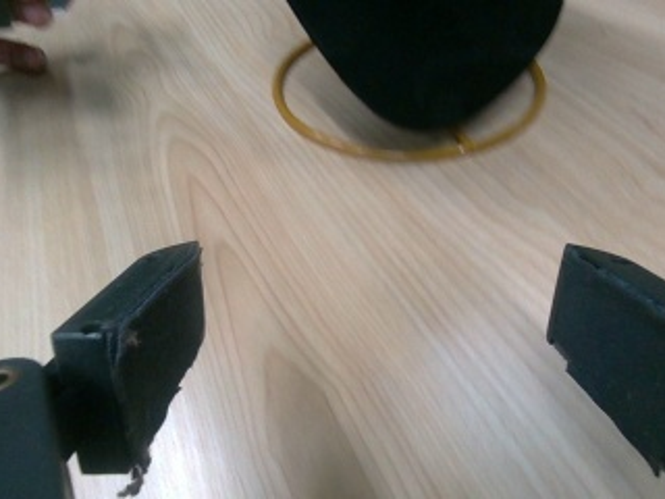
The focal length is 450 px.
Q: Work out how far the spot at [113, 204] is from the camera's viewpoint.
A: 21.7 centimetres.
Q: Please tell me the depth of the spot at [414, 439] as seen from the camera.
A: 13.9 centimetres.
Q: Quick one: depth of the spot at [281, 167]?
A: 22.8 centimetres.
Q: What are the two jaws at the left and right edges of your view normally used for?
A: They are used to grip and hold objects.
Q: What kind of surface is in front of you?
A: A light wood-grain surface
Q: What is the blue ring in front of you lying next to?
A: The ring is yellow, not blue; it's by a black object.
Q: does the camera sit more than 8 centimetres from the spot located at [427, 50]
Answer yes or no.
A: Yes.
